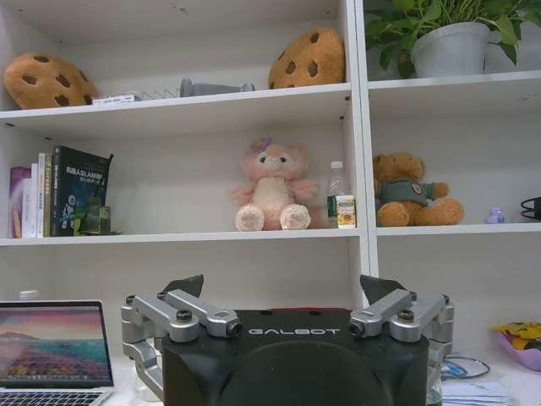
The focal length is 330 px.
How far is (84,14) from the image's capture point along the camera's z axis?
992mm

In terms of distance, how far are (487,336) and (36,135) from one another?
1.474 m

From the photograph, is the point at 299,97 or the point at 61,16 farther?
the point at 61,16

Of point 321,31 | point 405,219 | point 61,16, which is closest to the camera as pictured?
point 405,219

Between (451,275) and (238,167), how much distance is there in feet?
2.315

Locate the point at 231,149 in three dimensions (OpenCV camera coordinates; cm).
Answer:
(-11.3, -17.9, 105.3)

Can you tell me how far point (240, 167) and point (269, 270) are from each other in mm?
333

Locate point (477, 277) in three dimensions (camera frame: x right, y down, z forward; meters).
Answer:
(0.600, 0.206, 0.937)

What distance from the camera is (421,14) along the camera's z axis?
2.547ft

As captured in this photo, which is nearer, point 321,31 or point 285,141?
point 321,31

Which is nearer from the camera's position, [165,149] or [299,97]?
[299,97]

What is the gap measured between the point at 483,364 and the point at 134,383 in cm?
80.2

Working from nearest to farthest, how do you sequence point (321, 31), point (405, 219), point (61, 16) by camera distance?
point (405, 219) < point (321, 31) < point (61, 16)

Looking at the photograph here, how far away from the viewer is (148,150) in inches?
42.82

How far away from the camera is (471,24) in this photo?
761 millimetres

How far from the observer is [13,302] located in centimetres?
70.4

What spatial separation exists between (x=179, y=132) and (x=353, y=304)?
0.738 metres

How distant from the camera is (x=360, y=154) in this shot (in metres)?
0.771

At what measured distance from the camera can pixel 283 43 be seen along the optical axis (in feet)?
3.450

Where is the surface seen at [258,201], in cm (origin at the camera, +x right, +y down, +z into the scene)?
(-2.3, -1.0, 88.8)

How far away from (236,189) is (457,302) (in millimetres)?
703

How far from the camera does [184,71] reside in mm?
1090

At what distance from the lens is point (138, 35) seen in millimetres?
1102
